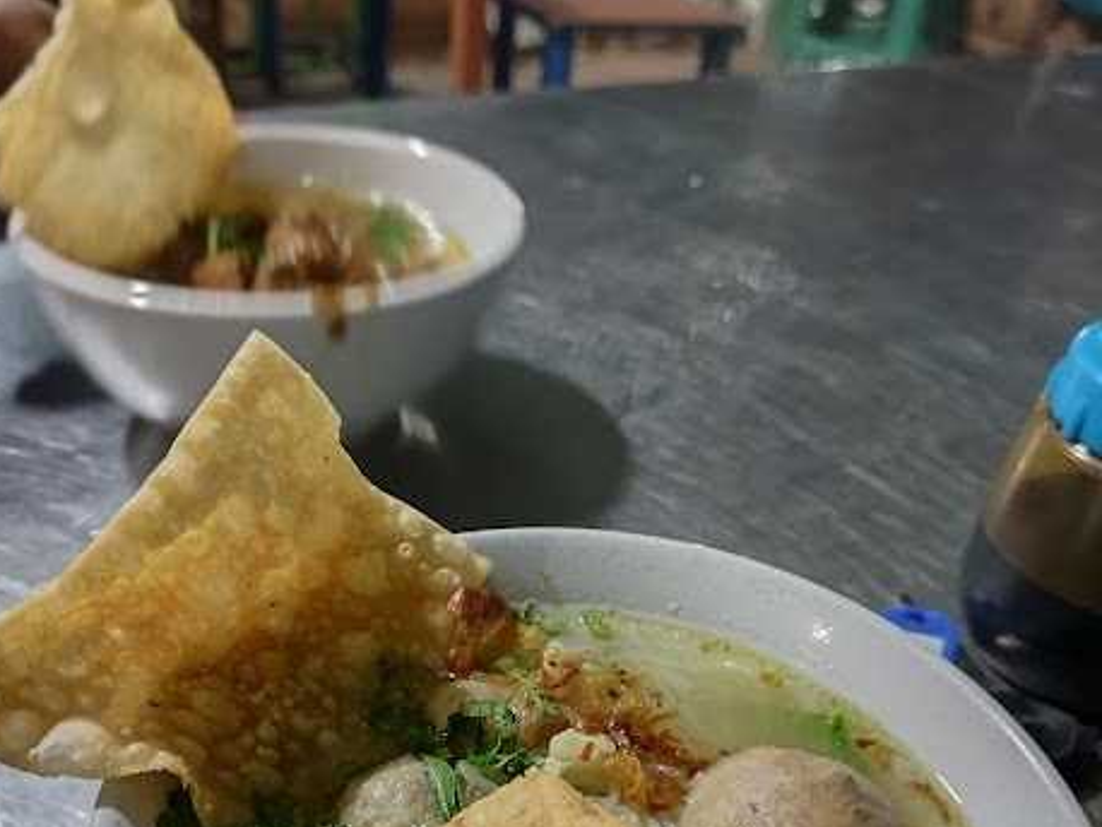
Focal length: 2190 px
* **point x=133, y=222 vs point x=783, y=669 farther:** point x=133, y=222
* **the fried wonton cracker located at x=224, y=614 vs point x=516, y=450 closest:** fried wonton cracker located at x=224, y=614
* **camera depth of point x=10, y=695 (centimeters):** 43.0
